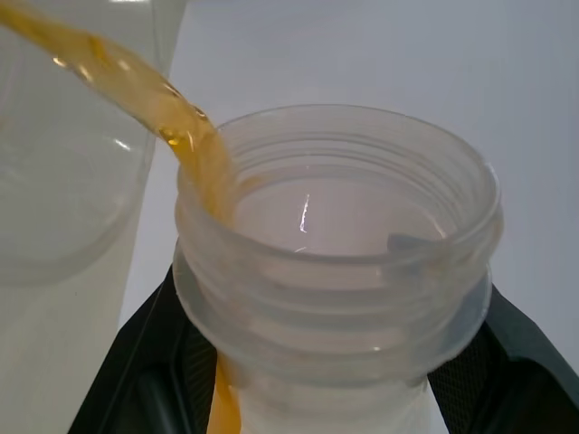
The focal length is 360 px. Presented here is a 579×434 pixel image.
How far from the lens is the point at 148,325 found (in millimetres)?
64

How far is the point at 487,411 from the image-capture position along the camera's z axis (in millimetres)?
64

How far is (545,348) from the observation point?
62 mm

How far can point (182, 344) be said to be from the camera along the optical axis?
0.203 feet
